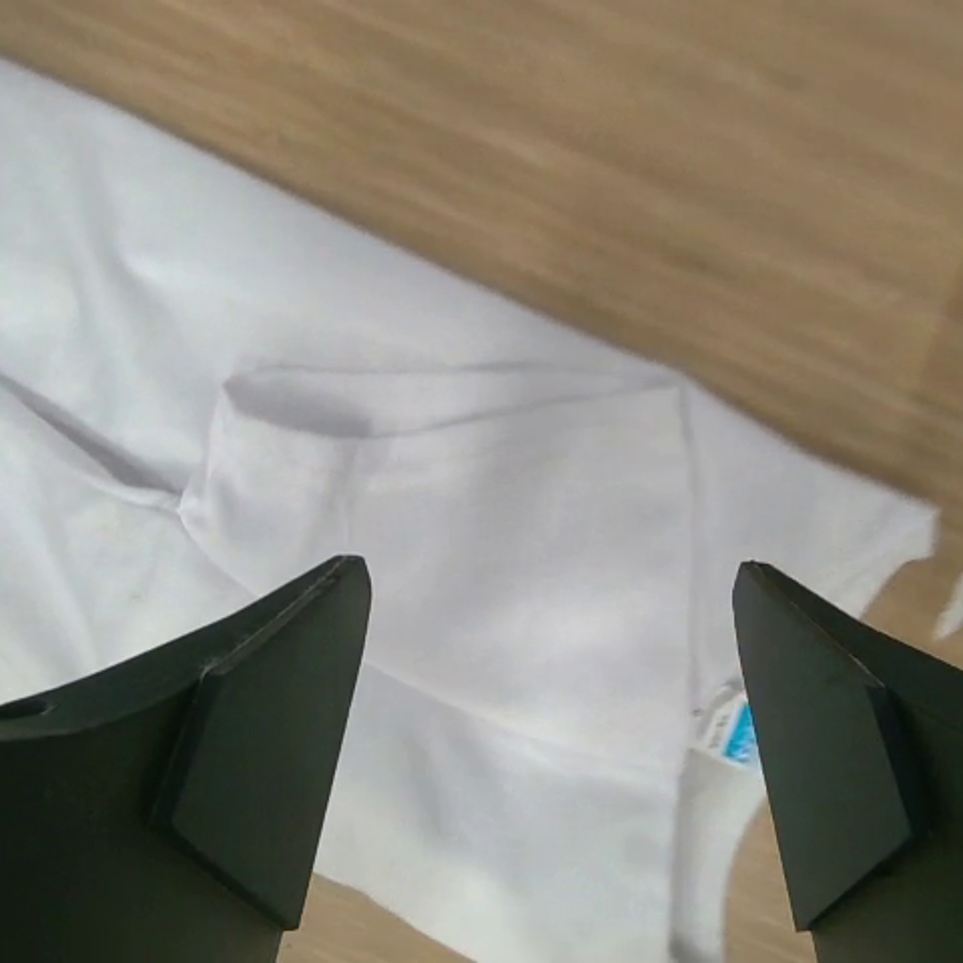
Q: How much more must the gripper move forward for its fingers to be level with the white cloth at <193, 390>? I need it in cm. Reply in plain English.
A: In the pointing direction, the distance still to close between the jaws and the white cloth at <193, 390> is 11.9 centimetres.
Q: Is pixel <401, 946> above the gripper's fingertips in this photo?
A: No.
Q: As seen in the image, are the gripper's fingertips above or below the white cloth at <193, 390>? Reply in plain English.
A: The gripper's fingertips appear below the white cloth at <193, 390> in the image.
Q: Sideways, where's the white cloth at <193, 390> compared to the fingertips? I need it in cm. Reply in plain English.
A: Relative to the jaws, the side-to-side position of the white cloth at <193, 390> is 12.7 centimetres left.
